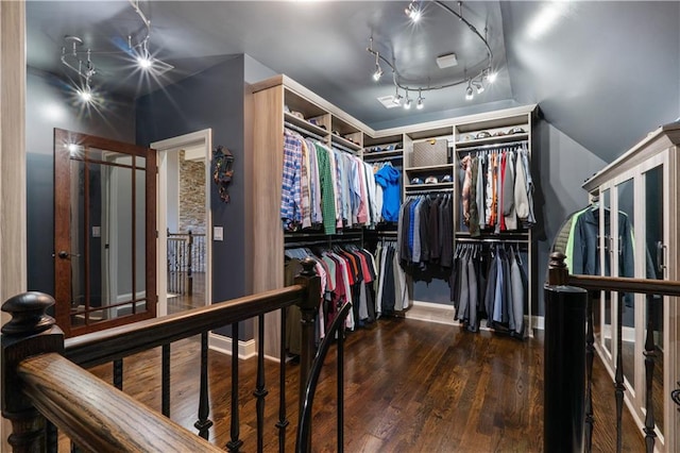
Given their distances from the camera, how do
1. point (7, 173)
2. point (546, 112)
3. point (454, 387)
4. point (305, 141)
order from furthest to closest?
1. point (546, 112)
2. point (305, 141)
3. point (454, 387)
4. point (7, 173)

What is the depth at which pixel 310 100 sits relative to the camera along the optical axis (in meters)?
2.90

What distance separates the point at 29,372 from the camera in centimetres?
50

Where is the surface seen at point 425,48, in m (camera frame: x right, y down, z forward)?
(0.75, -1.57, 2.75)

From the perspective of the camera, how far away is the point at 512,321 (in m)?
3.05

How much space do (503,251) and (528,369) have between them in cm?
119

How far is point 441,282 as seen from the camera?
3.86m

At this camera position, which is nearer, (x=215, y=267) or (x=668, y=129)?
(x=668, y=129)

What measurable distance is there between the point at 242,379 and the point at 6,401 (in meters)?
1.99

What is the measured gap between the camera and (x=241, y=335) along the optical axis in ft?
9.07

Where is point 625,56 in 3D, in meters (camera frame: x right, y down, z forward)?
(1.63, -0.97, 1.78)

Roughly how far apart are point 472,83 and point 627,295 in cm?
243

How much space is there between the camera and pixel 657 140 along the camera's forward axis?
144 cm

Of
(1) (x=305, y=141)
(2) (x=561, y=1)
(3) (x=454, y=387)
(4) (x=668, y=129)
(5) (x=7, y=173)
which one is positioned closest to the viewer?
(5) (x=7, y=173)

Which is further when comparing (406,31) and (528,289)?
(528,289)

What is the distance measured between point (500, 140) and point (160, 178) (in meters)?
3.83

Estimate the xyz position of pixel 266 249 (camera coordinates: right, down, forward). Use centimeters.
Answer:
(-64, 20, 271)

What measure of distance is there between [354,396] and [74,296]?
2927mm

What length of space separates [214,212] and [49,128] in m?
1.86

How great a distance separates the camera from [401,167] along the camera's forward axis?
4.09 meters

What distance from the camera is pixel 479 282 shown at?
10.8ft

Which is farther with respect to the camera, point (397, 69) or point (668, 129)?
point (397, 69)

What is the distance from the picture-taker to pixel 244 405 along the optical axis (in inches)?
78.4
